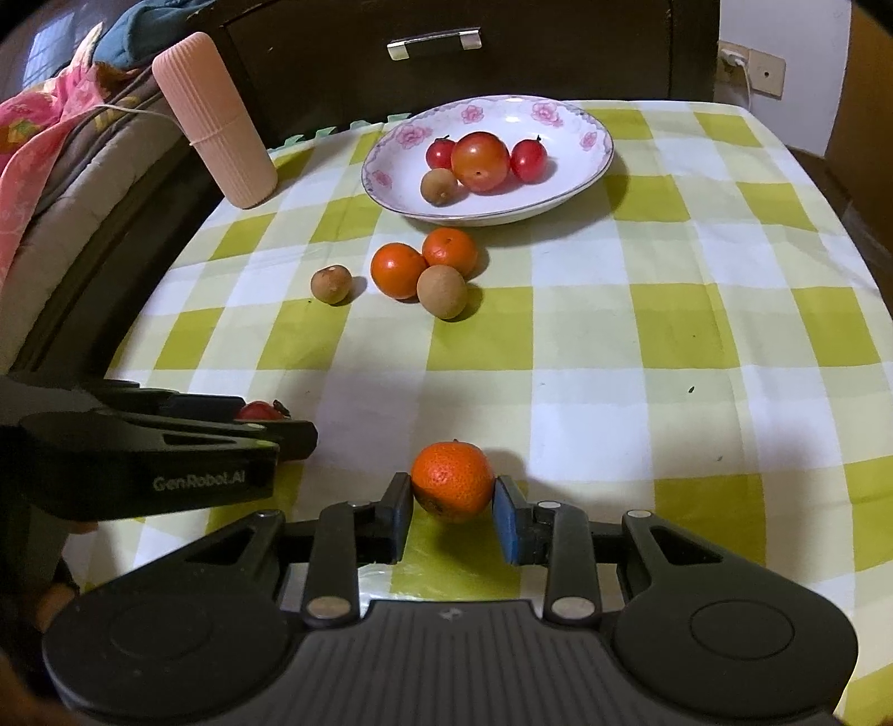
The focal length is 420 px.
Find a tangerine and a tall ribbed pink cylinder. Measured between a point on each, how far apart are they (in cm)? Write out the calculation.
Tangerine: pixel (454, 479), depth ≈ 13.2 cm
Tall ribbed pink cylinder: pixel (215, 120), depth ≈ 25.4 cm
Gap across the image ≈ 32.2 cm
Depth gap = 25.4 - 13.2 = 12.2 cm
Total distance = √(gap across the image² + depth gap²) = √(32.2² + 12.2²) = 34.4 cm
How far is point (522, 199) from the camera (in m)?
0.257
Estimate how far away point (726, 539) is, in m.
0.140
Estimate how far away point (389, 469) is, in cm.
19.2
